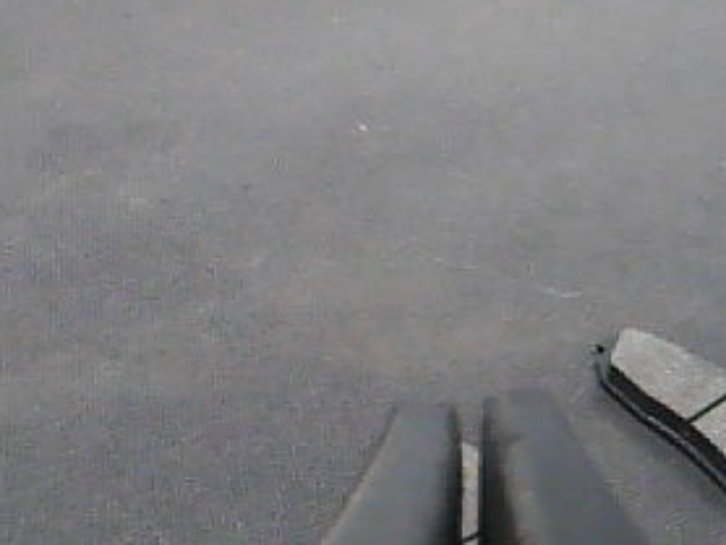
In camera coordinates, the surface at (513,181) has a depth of 59.8 cm.
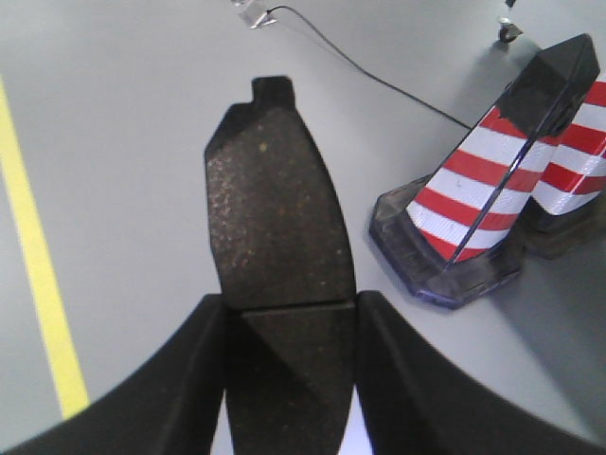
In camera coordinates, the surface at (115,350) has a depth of 104.4 cm.
